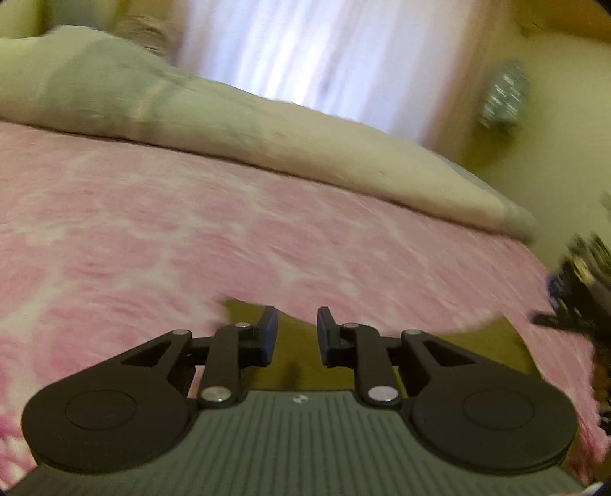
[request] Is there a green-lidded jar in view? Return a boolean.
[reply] False
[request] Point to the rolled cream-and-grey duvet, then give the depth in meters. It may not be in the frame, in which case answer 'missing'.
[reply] (237, 126), 0.54 m
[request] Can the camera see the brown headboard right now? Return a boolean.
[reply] False
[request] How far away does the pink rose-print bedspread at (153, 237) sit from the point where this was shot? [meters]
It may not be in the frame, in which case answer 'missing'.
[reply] ~0.29 m
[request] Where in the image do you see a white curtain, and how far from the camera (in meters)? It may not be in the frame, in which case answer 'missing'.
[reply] (325, 53), 1.44 m
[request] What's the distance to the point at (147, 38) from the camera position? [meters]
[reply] ~1.11 m
